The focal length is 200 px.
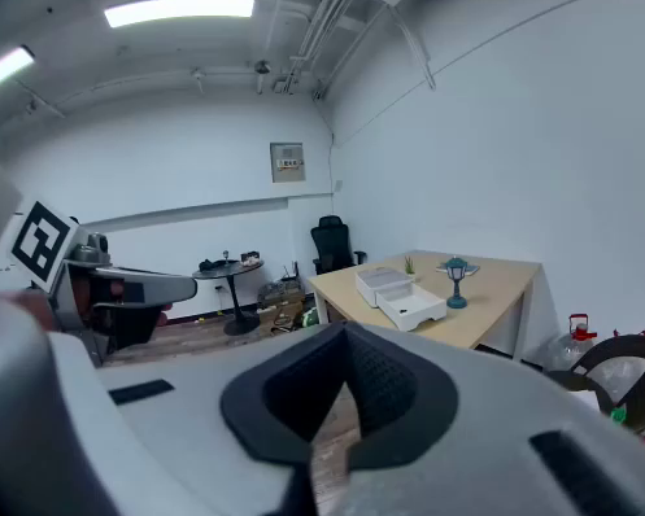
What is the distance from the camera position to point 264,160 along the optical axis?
7.723 feet

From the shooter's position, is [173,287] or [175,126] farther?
[175,126]

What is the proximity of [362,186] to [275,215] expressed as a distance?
1.235m

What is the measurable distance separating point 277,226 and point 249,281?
33.24 inches

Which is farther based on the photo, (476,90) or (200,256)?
(200,256)

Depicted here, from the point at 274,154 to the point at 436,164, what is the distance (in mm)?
2055

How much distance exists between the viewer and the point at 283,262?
8.978ft

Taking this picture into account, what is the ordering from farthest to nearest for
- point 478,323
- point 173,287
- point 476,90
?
point 476,90, point 478,323, point 173,287

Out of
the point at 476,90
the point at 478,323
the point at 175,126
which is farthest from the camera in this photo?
the point at 175,126

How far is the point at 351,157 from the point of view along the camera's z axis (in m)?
2.258

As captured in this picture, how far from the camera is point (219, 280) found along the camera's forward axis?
2.505 meters

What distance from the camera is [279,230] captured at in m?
2.658

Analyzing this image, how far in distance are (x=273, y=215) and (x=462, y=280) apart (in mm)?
2338

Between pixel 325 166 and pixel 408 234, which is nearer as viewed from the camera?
pixel 408 234

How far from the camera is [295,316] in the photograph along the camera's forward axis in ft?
7.043

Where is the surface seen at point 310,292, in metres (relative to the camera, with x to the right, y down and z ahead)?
(-0.172, 0.502, 2.870)

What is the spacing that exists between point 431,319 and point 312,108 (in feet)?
10.131

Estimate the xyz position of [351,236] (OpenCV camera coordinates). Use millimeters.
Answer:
(401, -298, 2712)

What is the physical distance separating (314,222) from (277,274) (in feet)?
2.946

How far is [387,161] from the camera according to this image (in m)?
1.681

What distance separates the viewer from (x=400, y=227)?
1.757 meters

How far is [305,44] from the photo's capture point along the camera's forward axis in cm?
137.3

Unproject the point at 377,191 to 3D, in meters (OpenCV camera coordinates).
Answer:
(0.582, -0.711, 1.947)
